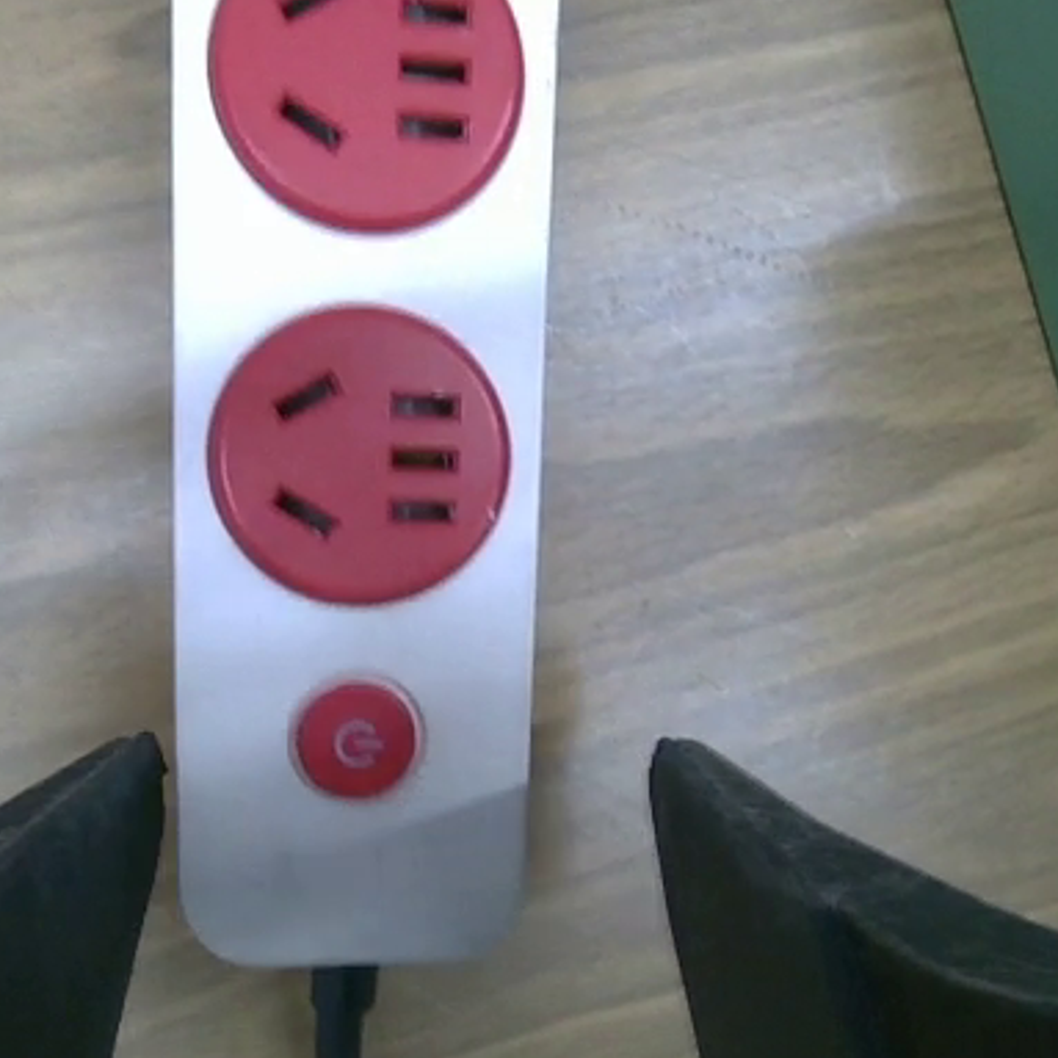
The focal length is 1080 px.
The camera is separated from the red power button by 14cm.
